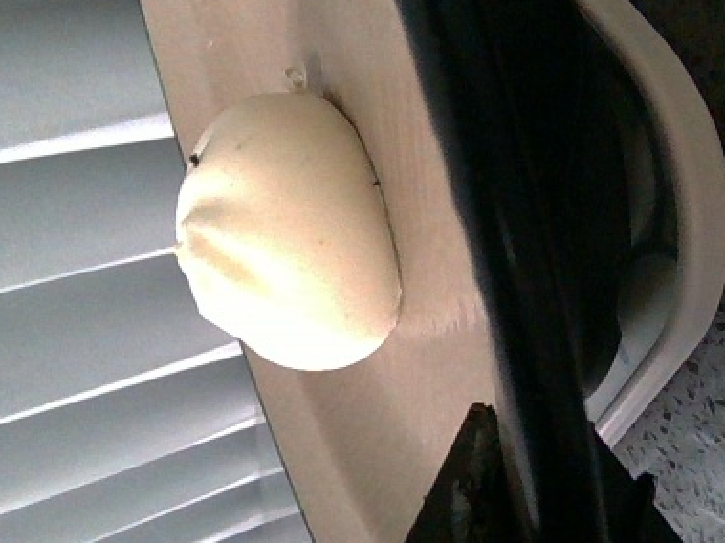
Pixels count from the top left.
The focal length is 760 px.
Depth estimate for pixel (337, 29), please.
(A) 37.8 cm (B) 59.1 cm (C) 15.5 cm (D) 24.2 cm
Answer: C
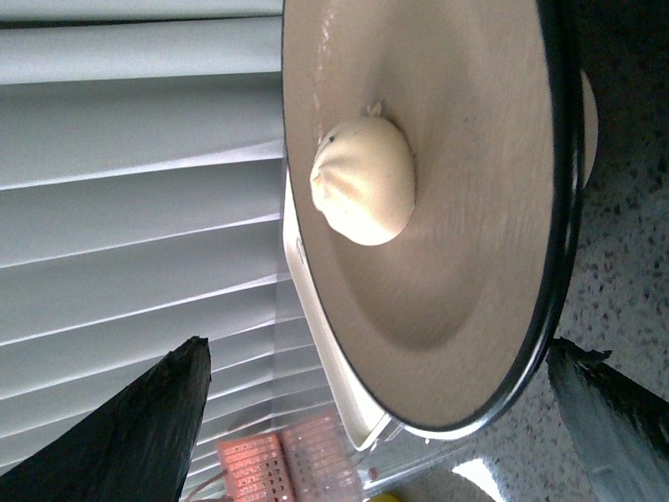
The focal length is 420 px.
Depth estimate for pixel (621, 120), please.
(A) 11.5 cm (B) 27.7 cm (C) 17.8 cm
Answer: A
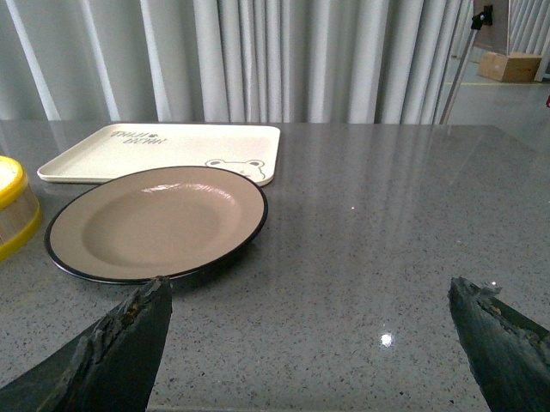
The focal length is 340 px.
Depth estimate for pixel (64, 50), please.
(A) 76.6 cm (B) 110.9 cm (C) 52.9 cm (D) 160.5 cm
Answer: A
